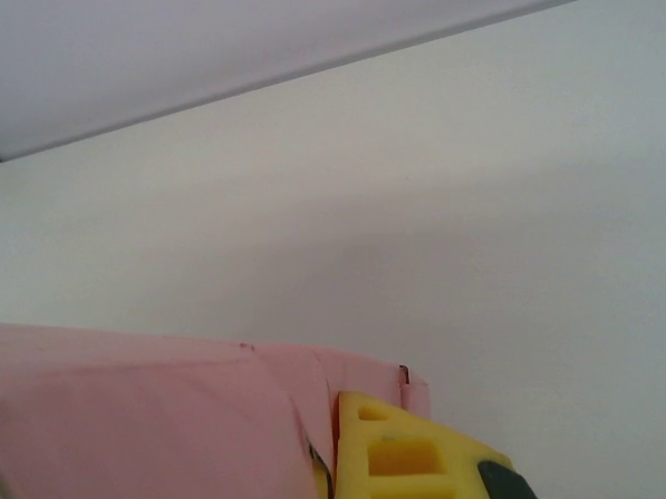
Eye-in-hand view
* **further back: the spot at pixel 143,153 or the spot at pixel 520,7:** The spot at pixel 143,153
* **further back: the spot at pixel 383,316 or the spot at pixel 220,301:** The spot at pixel 220,301
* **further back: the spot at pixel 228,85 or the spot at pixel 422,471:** The spot at pixel 228,85
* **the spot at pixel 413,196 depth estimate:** 11.4 inches
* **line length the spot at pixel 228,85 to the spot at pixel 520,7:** 12.5 inches
